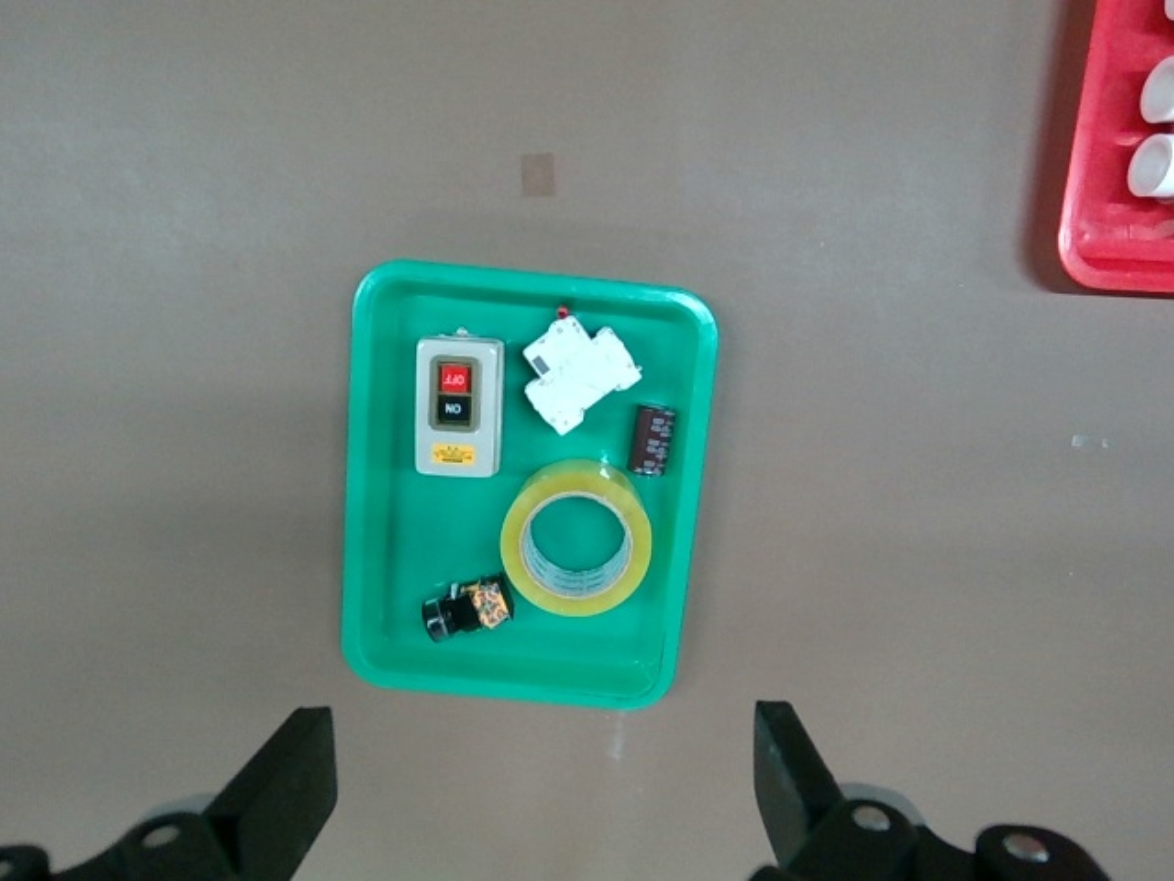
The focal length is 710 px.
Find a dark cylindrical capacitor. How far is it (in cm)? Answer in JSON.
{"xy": [653, 421], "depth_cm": 52.3}
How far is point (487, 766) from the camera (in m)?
0.61
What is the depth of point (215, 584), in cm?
57.7
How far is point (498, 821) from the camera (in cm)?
62.2
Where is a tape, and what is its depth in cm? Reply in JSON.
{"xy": [564, 591], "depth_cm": 53.3}
